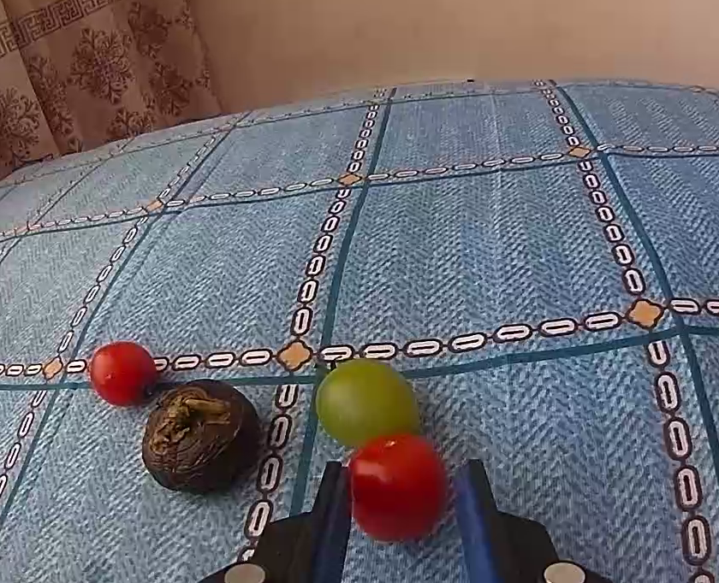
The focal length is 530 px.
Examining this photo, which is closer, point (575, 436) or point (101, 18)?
point (575, 436)

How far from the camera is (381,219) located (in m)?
0.25

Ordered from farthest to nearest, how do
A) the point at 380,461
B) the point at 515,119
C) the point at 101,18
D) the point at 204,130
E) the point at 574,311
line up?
1. the point at 101,18
2. the point at 204,130
3. the point at 515,119
4. the point at 574,311
5. the point at 380,461

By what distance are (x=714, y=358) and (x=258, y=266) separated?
0.19 metres

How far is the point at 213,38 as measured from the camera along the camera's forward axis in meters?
1.10

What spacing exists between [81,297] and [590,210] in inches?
10.17

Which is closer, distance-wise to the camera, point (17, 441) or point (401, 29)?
point (17, 441)

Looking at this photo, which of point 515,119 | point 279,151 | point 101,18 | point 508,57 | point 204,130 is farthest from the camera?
point 508,57

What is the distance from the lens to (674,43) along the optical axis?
914mm

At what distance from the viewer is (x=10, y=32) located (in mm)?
551

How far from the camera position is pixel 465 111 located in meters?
0.34

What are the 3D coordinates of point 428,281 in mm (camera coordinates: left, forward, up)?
(-27, 208, 4)

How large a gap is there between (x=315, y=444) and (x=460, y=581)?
6.5cm

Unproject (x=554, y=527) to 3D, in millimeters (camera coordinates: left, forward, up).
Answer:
(-51, 123, -62)

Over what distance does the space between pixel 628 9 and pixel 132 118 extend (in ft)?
3.28

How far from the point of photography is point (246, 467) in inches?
6.19

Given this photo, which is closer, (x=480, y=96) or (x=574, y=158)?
(x=574, y=158)

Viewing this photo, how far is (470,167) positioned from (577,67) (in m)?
0.95

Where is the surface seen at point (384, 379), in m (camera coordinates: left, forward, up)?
(-0.007, 0.151, -0.025)

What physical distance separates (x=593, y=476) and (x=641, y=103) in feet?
0.92

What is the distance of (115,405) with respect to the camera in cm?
19.0

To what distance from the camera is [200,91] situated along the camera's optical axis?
3.721ft

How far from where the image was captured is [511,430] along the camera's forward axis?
14.9cm
